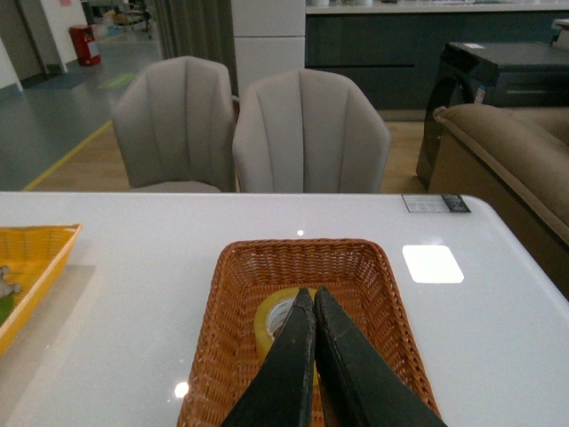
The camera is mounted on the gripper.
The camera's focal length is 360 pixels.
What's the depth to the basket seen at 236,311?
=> 48.4 cm
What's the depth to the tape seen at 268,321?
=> 42.6 cm
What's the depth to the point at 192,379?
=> 36.0 cm
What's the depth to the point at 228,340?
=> 44.0 cm
